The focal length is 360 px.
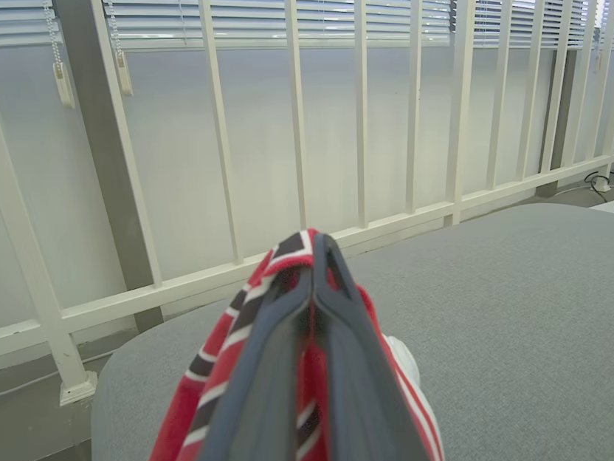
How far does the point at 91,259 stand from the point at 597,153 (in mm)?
2127

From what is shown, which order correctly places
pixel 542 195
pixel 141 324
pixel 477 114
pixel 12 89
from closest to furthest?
1. pixel 12 89
2. pixel 141 324
3. pixel 477 114
4. pixel 542 195

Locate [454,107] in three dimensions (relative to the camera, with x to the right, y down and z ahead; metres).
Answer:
(0.440, -0.366, 1.069)

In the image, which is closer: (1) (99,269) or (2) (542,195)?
(1) (99,269)

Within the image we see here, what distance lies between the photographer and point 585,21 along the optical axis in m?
1.304

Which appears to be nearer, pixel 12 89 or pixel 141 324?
pixel 12 89

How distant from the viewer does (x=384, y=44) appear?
38.41 inches

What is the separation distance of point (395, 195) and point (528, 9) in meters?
0.760

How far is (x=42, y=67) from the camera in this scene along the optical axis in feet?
2.398

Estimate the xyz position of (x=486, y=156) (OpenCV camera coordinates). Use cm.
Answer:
(64.7, -26.7, 130.2)

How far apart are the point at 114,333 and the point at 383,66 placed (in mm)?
999

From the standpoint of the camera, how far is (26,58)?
711 millimetres

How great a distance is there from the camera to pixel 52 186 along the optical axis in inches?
32.28

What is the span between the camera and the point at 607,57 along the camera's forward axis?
1.430 metres

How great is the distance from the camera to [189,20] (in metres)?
0.760

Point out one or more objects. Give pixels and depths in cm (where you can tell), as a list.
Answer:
- seat (565, 321): 40.4 cm
- white railing (300, 100)

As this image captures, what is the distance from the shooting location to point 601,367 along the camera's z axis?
339 mm

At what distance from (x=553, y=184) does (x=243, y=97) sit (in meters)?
1.466
